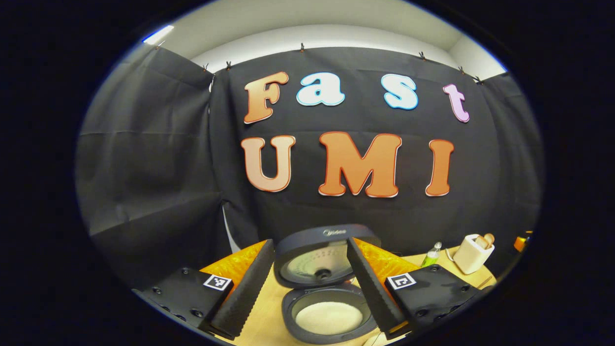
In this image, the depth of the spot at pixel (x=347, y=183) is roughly 67cm.
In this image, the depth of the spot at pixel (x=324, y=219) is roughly 72cm.
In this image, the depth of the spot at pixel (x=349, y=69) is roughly 62cm.
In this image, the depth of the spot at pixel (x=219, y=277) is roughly 6cm.
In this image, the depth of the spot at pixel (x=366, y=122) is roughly 63cm.
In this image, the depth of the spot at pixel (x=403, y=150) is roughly 60cm.
